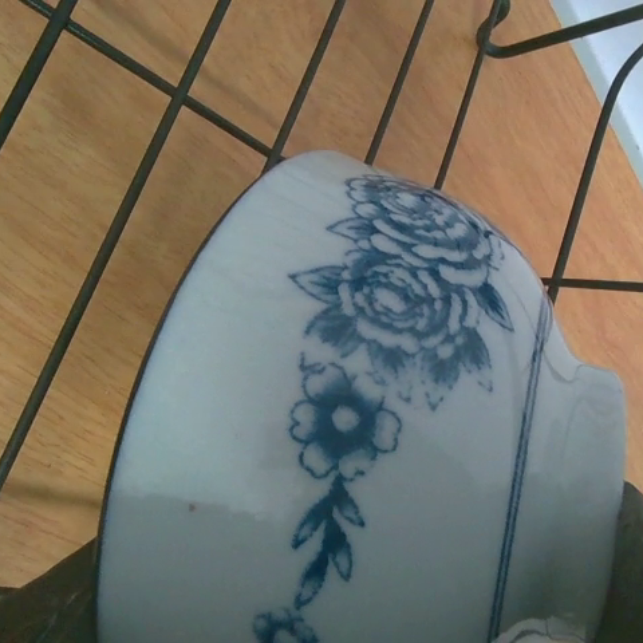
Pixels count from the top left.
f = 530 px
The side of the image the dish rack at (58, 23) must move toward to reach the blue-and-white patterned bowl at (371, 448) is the right.
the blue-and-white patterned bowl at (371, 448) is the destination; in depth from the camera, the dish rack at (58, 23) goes closer
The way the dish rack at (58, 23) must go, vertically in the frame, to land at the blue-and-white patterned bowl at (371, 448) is down.
